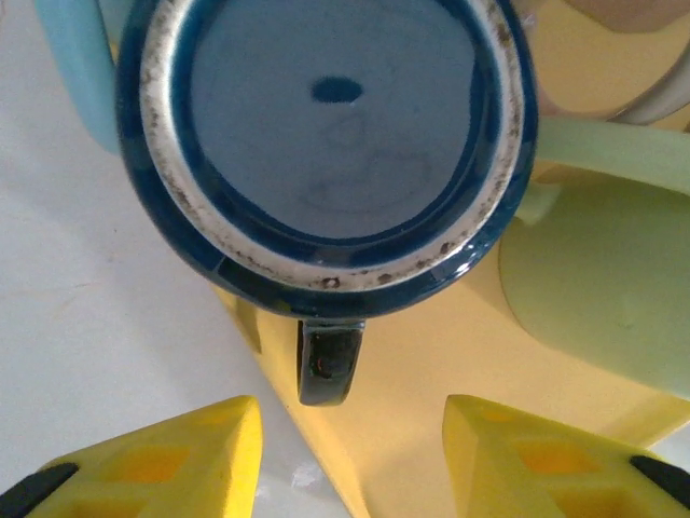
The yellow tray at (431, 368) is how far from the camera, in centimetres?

16.9

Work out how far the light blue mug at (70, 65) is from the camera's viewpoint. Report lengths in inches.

3.7

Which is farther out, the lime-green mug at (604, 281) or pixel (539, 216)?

pixel (539, 216)

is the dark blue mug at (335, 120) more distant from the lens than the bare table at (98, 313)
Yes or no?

no

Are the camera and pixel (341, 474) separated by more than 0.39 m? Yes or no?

no

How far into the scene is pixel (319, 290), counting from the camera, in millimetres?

78

